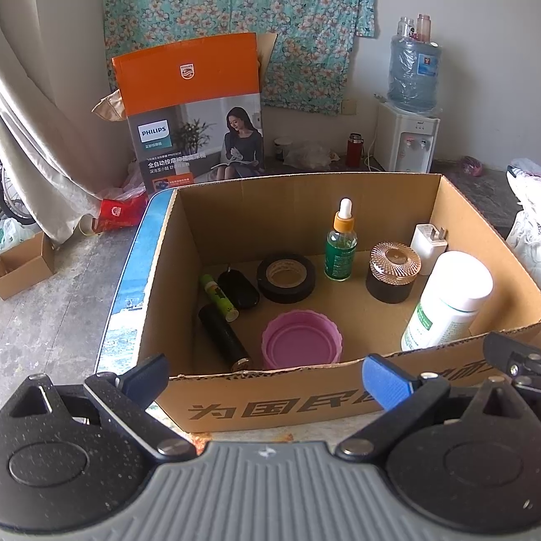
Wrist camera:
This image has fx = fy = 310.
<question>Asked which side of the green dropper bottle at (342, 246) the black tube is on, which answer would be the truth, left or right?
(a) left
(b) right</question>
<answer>a</answer>
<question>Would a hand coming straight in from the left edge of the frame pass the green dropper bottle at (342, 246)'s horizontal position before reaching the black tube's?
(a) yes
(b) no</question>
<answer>b</answer>
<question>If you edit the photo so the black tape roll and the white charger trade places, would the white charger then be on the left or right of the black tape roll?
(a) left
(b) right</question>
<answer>a</answer>
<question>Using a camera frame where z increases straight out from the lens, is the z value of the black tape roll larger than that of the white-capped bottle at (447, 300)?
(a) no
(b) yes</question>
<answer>b</answer>
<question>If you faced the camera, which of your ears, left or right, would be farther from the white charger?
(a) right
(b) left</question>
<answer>a</answer>
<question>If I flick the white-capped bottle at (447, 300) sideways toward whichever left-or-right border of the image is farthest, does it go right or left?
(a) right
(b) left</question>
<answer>b</answer>
